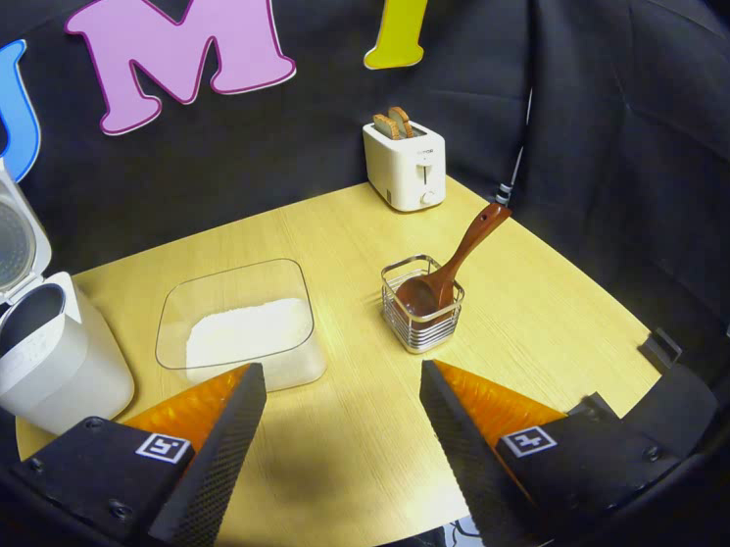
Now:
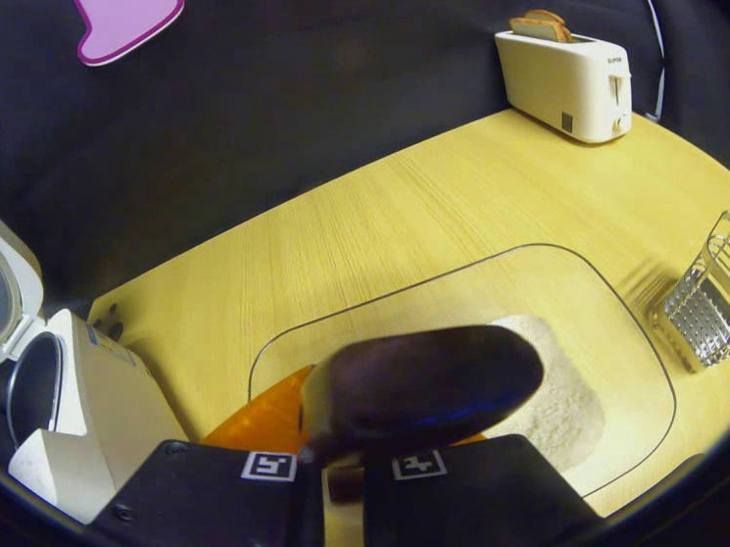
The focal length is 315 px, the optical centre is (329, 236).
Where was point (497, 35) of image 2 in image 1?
[363, 127]
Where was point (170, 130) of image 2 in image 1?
[145, 181]
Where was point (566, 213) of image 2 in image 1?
[361, 254]
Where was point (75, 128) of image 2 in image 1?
[92, 168]
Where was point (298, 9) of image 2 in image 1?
[224, 123]
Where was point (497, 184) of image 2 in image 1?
[327, 235]
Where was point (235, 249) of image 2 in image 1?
[167, 257]
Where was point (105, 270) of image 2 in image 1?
[83, 256]
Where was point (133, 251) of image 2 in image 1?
[101, 249]
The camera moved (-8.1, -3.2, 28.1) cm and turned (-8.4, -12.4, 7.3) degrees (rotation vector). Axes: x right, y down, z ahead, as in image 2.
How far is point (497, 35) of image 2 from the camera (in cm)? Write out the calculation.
Match in image 1: (363, 127)
Lens distortion: too large to triangulate
Depth by eye ≈ 34.1 cm
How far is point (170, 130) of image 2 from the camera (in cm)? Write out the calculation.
Match in image 1: (145, 181)
Lens distortion: too large to triangulate
Depth by eye ≈ 30.6 cm
